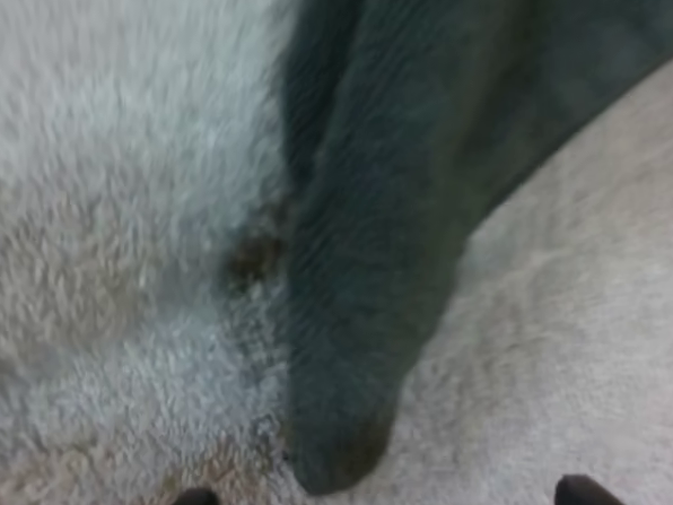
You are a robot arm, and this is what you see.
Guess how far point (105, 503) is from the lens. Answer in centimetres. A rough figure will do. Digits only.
13
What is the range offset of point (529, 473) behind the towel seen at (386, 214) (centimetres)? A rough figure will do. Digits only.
6
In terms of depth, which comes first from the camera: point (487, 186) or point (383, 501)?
point (487, 186)
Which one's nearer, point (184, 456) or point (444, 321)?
point (184, 456)
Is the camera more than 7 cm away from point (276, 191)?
Yes
